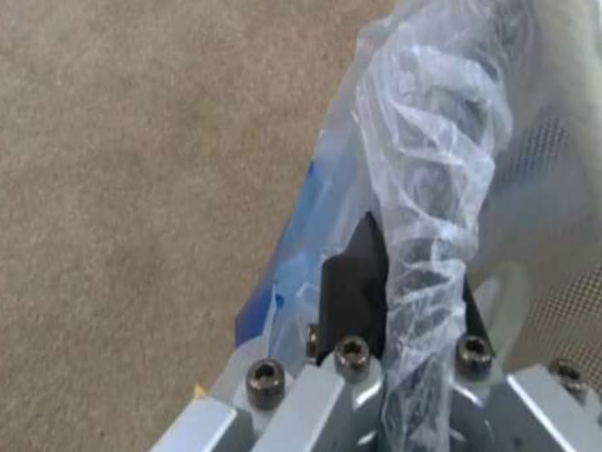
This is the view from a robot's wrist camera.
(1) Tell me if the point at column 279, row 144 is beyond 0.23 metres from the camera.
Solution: Yes.
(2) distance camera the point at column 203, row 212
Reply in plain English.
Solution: The camera is 0.455 metres from the point at column 203, row 212.
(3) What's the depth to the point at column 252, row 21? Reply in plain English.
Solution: 0.568 metres, roughly.
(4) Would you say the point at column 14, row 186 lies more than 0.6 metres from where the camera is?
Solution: No.
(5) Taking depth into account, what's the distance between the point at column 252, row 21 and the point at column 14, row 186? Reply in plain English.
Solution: approx 0.298 metres
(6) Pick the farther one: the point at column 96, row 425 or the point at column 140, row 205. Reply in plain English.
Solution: The point at column 140, row 205 is more distant.
